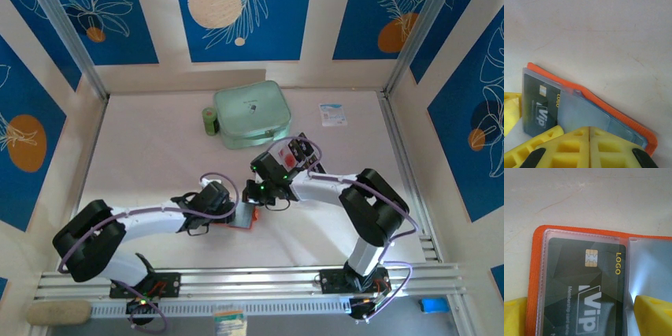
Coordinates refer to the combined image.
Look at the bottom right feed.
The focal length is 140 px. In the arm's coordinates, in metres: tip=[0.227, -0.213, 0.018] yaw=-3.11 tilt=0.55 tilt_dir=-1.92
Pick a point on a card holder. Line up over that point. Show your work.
Card holder: at (533, 273)
Spot straight below the gripper: (582, 302)
Error right in the picture ≈ -0.031 m
Error up in the picture ≈ 0.022 m
Picture right, in the arm's axes = (cos(yaw), sin(yaw)) = (cos(-3.11), sin(-3.11)) = (-1.000, -0.032)
Picture up, in the arm's axes = (-sin(yaw), cos(yaw)) = (0.032, -1.000)
Move = error right × picture right + error up × picture up = -0.031 × (-1.000, -0.032) + 0.022 × (0.032, -1.000) = (0.032, -0.021) m
Goal = tip + move = (0.227, -0.213) + (0.032, -0.021) = (0.259, -0.234) m
Distance to move = √(0.032² + (-0.021)²) = 0.038 m
Lined up before moving (within 0.02 m)? 0.038 ≥ 0.02, so no
